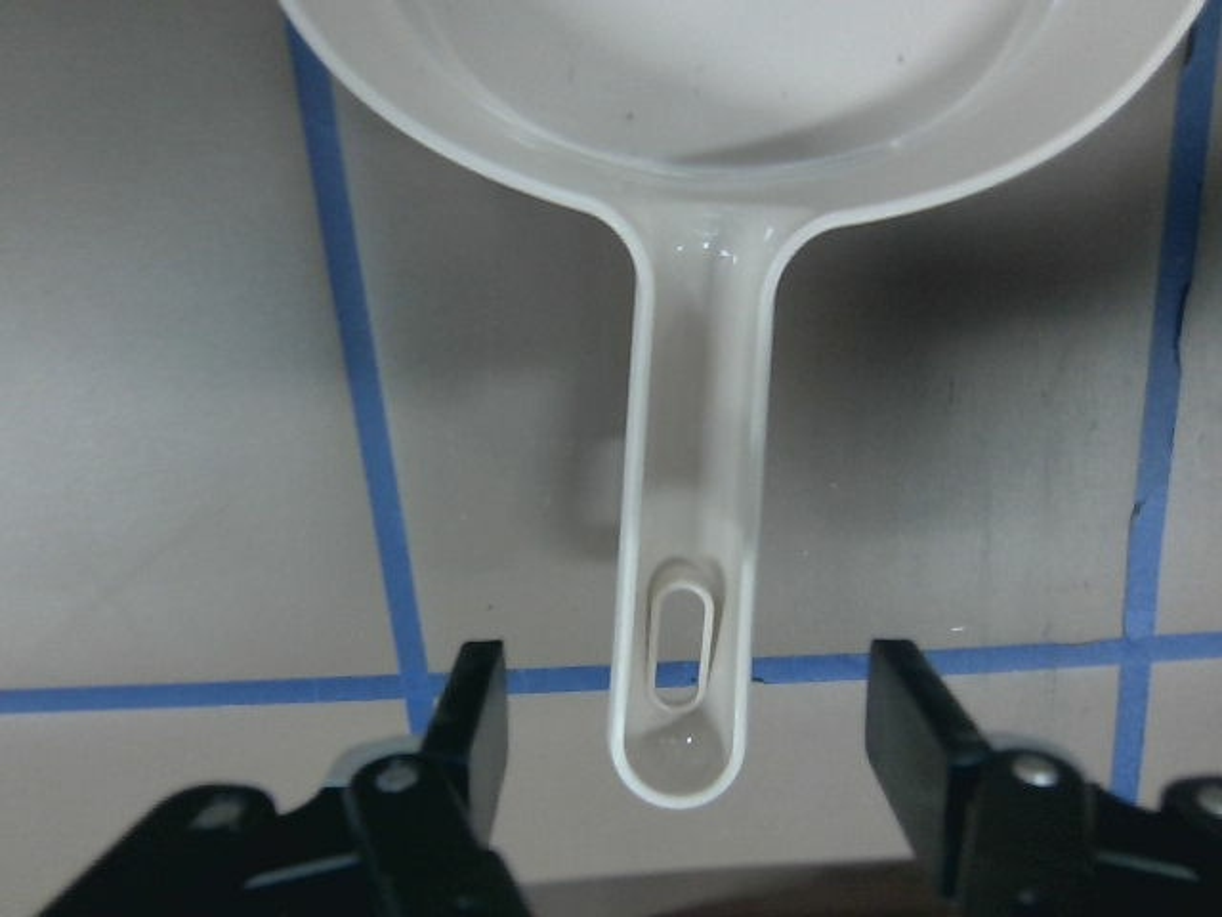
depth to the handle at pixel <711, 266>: 20 centimetres.
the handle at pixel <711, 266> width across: 3 centimetres.
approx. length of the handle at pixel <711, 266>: 13 centimetres.
